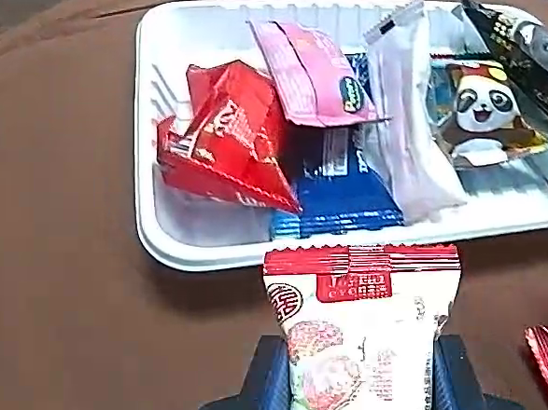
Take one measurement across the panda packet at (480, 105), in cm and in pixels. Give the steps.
Physical size ≈ 5.5 cm
Endpoints: (466, 60), (500, 164)
Size in the image = √((500 - 466)² + (164 - 60)²) = 109 px
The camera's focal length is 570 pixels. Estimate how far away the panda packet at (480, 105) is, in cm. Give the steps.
Depth = focal length · physical size / size in the image = 570 · 5.5 / 109 = 28.8 cm
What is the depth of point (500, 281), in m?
0.262
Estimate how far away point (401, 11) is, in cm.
26.3
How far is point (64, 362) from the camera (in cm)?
19.8
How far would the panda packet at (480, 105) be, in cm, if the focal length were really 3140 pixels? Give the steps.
Depth = focal length · physical size / size in the image = 3140 · 5.5 / 109 = 158.4 cm
